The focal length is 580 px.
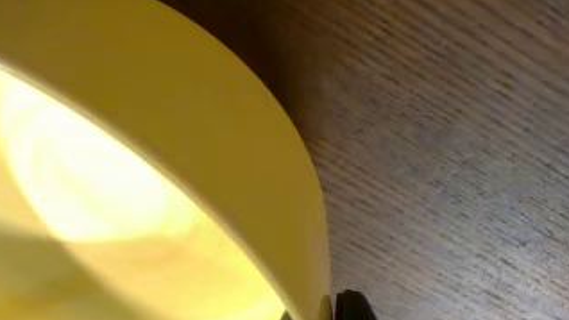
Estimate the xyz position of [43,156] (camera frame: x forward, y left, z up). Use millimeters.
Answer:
(136, 54, 1)

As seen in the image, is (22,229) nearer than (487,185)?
No

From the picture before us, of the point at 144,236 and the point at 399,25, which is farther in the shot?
the point at 144,236

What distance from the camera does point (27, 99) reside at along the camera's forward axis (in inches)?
5.04

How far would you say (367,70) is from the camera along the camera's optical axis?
112 mm

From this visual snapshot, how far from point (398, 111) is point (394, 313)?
5.7cm

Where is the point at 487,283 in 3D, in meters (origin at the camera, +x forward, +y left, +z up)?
(0.135, -0.048, -0.029)

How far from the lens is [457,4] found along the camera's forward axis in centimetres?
10.1

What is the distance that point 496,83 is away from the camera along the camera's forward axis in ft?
0.354

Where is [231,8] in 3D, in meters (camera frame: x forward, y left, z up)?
(0.110, 0.010, 0.029)

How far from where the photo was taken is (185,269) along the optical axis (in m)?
0.143

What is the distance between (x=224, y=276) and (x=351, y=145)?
4.5 cm

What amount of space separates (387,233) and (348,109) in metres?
0.032

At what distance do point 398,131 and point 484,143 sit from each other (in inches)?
0.69

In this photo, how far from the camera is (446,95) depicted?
11.1 cm

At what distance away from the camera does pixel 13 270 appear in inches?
5.82

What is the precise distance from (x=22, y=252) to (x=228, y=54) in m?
0.080

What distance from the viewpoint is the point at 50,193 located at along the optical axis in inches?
5.57

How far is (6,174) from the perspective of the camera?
0.141 metres

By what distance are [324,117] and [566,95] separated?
0.156ft
